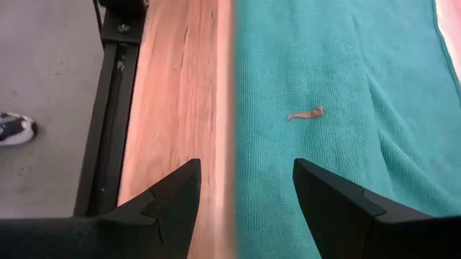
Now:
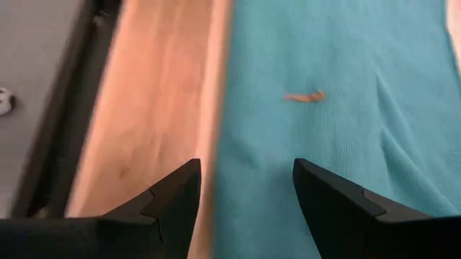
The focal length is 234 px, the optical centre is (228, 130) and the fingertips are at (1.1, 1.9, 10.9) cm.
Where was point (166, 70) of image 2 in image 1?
[182, 103]
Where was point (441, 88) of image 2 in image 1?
[439, 89]
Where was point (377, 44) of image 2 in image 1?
[370, 52]
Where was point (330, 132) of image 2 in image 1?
[332, 142]
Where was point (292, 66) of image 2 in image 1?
[291, 89]
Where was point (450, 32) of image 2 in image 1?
[443, 34]
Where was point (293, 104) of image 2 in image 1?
[296, 121]
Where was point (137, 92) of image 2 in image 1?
[160, 124]
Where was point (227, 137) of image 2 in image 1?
[241, 157]
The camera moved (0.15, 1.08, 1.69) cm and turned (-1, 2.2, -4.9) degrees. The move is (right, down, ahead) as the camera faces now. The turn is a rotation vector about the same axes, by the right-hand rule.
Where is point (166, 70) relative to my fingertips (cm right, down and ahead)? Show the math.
In image 1: (182, 103)
Lens distortion: small
With the camera's turn undone = (182, 103) rotated by (1, -2.2, 4.9) degrees = (175, 94)
Shift in y = 94 − 70 = 24 px
Pixels from centre = 94 − 130 = -36 px
Depth = (focal length × move down − pixels from centre × move ahead) / shift = (234 × 1.08 − (-36) × 1.69) / 24 = (252.72 − (-60.84)) / 24 = 313.56 / 24 = 13.1 cm
Right of the camera = (x − centre x) × depth / focal length = (166 − 228) × 13.1 / 234 = -3.5 cm
Down from the camera = (y − centre y) × depth / focal length = (70 − 130) × 13.1 / 234 = -3.4 cm
From the fingertips = (right, down, depth) − fingertips = (-3.5, -3.4, 13.1) − (1.1, 1.9, 10.9) = (-4.6, -5.3, 2.2) cm
Would closing now pinch that exact spot? no
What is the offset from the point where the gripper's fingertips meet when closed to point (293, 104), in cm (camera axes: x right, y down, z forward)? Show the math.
In image 1: (296, 121)
Lens distortion: small
With the camera's turn undone = (296, 121) rotated by (1, -2.2, 4.9) degrees = (287, 122)
Shift in y = 122 − 104 = 18 px
Pixels from centre = 122 − 130 = -8 px
Depth = (focal length × move down − pixels from centre × move ahead) / shift = (234 × 1.08 − (-8) × 1.69) / 18 = (252.72 − (-13.52)) / 18 = 266.24 / 18 = 14.8 cm
Right of the camera = (x − centre x) × depth / focal length = (293 − 228) × 14.8 / 234 = 4.1 cm
Down from the camera = (y − centre y) × depth / focal length = (104 − 130) × 14.8 / 234 = -1.6 cm
From the fingertips = (right, down, depth) − fingertips = (4.1, -1.6, 14.8) − (1.1, 1.9, 10.9) = (3.0, -3.5, 3.9) cm
Would closing now pinch that exact spot? no
